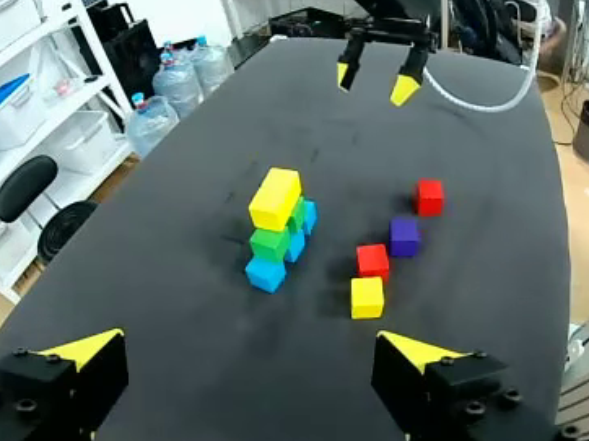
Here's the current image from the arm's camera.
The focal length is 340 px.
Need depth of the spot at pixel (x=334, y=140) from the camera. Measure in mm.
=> Around 522 mm.
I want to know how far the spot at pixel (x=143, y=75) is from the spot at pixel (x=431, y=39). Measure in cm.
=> About 182.1 cm, straight-line.
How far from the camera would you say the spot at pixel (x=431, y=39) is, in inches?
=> It's 14.2 in away.
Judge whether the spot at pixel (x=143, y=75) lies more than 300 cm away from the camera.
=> Nope
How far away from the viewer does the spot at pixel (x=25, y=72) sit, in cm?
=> Depth: 132.5 cm.
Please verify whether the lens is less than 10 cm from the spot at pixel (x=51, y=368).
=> Yep
